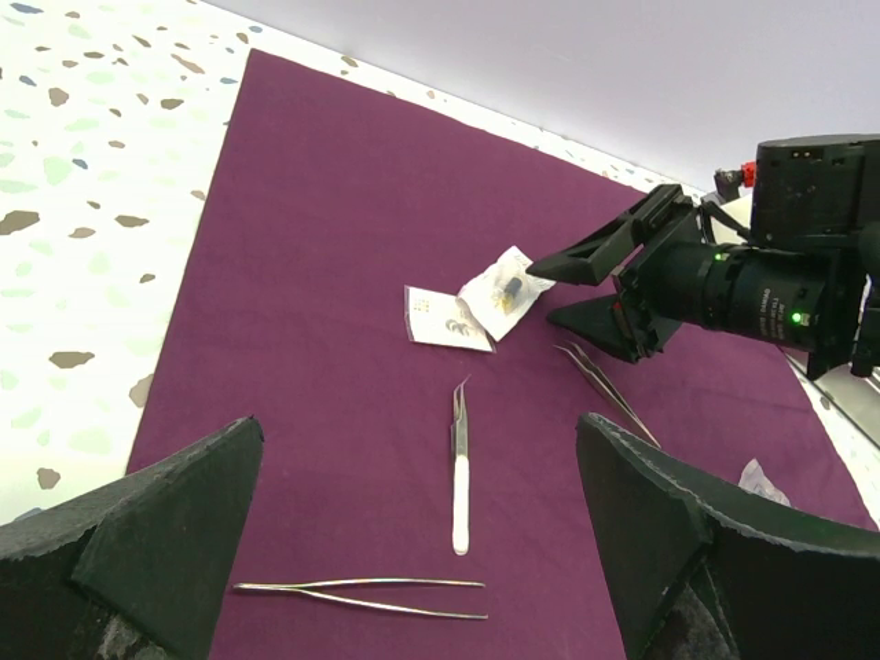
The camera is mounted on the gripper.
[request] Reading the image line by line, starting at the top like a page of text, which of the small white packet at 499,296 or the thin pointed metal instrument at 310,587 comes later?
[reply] the thin pointed metal instrument
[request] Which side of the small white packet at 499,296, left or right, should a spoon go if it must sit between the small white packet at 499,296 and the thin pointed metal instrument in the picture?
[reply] left
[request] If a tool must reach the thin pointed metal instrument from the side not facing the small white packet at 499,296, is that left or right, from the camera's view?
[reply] left
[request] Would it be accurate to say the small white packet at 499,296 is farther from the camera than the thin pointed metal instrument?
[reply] yes
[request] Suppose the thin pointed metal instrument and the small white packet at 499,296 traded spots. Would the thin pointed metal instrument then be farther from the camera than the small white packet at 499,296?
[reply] yes
